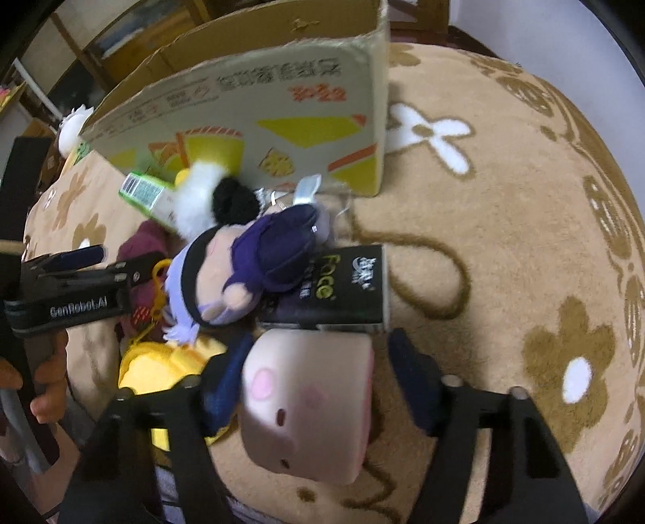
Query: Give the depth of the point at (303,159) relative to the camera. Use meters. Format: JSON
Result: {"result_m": 0.139}
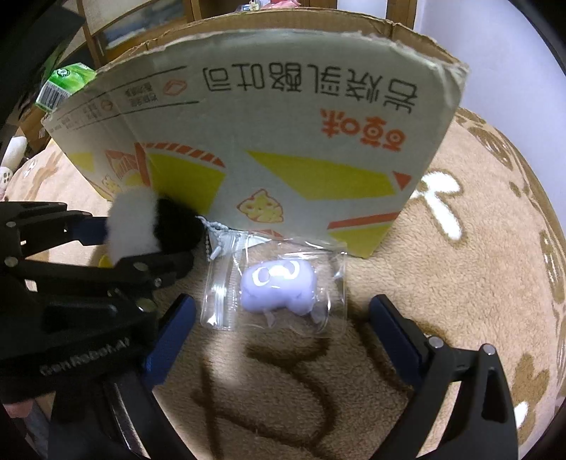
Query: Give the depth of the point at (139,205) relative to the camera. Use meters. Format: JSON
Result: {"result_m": 0.099}
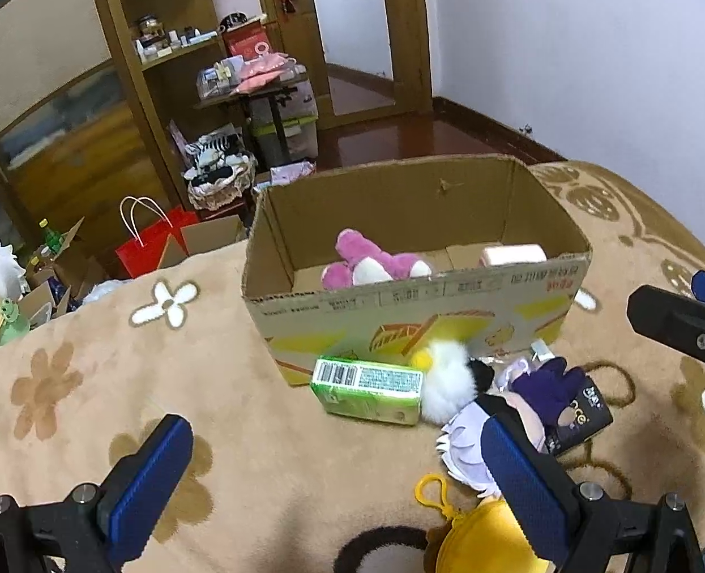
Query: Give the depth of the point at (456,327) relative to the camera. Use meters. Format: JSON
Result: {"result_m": 0.239}
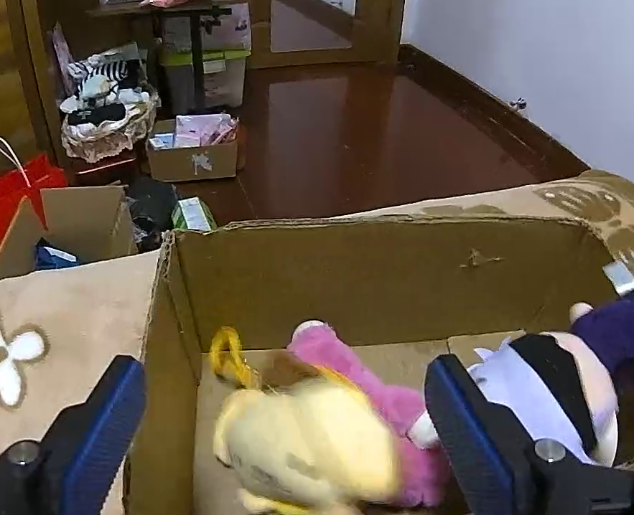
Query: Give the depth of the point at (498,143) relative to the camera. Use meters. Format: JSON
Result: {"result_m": 1.537}
